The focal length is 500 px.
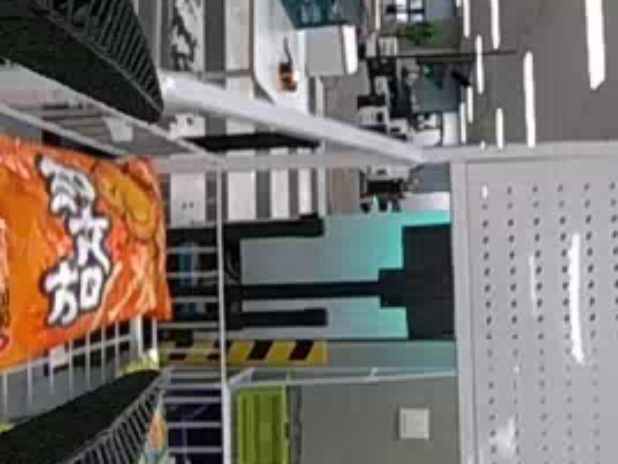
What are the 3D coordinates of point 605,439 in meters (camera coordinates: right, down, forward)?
(0.288, 0.203, 0.452)

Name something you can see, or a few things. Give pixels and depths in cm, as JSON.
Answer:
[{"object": "orange bag", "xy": [19, 248], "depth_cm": 34.2}]

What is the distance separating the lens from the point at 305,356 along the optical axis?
7.062 ft

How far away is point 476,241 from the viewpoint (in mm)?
483

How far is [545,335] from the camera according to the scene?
0.47 meters

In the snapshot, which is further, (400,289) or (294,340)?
(294,340)

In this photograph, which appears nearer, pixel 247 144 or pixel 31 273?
pixel 31 273

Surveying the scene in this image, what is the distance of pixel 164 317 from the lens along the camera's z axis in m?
0.51

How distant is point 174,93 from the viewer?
305mm

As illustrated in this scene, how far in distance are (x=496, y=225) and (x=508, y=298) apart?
2.92 inches

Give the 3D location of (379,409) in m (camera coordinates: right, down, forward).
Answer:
(0.305, 0.766, 2.112)

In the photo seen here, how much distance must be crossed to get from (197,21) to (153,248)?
2872 millimetres

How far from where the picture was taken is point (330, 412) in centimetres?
215.1

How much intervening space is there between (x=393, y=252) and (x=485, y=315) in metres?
1.67

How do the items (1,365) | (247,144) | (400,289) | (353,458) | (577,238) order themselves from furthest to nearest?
(353,458)
(247,144)
(400,289)
(577,238)
(1,365)

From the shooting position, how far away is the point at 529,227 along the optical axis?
0.47 m

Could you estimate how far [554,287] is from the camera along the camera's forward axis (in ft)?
1.53

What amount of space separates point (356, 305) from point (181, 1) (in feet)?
6.45
